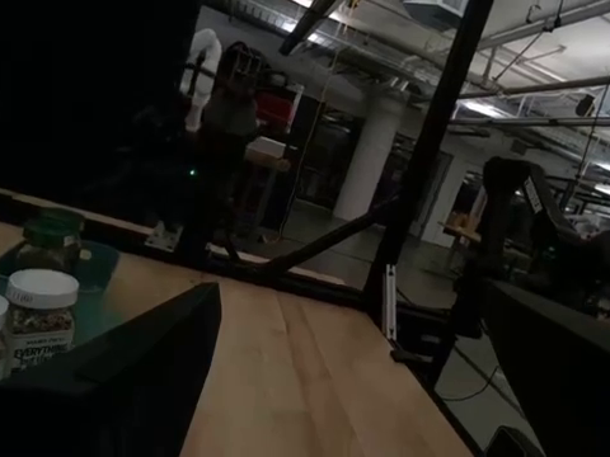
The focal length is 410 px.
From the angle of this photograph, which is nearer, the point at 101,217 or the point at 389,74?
the point at 101,217

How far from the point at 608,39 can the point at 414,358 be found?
13.683 feet

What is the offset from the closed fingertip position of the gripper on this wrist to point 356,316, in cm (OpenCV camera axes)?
(8.5, 14.9, 67.5)

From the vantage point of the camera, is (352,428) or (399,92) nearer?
(352,428)

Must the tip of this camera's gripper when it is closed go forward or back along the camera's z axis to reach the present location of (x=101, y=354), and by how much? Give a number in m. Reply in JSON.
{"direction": "back", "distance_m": 0.042}

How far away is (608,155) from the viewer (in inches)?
182.14

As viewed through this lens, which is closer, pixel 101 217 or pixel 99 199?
pixel 99 199

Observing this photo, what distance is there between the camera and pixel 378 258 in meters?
0.824

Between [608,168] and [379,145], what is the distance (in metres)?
2.664

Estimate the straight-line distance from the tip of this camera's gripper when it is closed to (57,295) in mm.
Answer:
278

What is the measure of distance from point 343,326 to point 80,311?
17.10 inches

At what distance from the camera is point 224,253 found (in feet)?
2.685

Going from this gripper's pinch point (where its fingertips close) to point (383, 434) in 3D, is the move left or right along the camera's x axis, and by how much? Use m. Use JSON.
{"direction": "right", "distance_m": 0.073}

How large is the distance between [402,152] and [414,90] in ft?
2.713

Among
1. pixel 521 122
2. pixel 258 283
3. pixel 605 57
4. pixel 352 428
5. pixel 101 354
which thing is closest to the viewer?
pixel 101 354

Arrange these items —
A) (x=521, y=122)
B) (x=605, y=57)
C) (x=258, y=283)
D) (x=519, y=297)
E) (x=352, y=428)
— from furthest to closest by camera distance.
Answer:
1. (x=521, y=122)
2. (x=605, y=57)
3. (x=258, y=283)
4. (x=352, y=428)
5. (x=519, y=297)

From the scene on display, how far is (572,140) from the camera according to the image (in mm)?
4816

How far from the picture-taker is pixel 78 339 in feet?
1.236

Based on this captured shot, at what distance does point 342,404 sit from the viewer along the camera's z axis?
48.4cm

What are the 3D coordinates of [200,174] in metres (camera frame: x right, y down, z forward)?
(-0.134, -0.069, 0.531)

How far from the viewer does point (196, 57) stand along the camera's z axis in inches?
101.81

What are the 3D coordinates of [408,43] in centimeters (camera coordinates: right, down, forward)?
(122.3, -218.1, 481.0)

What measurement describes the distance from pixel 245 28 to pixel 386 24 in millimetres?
1754

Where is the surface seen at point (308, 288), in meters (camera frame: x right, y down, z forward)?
(0.007, 0.119, 0.808)

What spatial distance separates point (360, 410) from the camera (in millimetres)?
482

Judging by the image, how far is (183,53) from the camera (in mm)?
1381

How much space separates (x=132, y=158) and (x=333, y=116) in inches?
191.97
